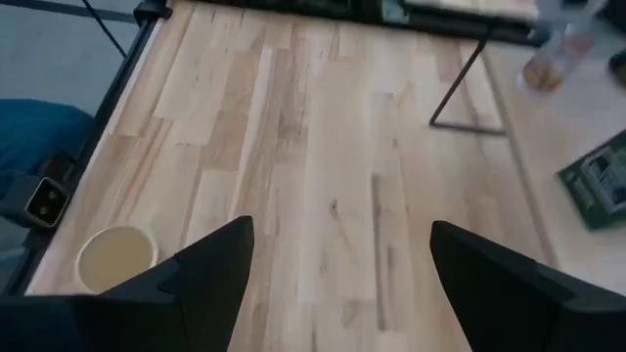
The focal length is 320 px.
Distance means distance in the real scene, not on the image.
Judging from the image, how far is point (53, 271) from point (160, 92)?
0.266 metres or so.
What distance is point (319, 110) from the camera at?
Approximately 0.483 metres.
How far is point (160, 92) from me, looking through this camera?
0.464 metres from the camera.
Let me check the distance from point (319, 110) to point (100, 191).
Around 0.309 metres.
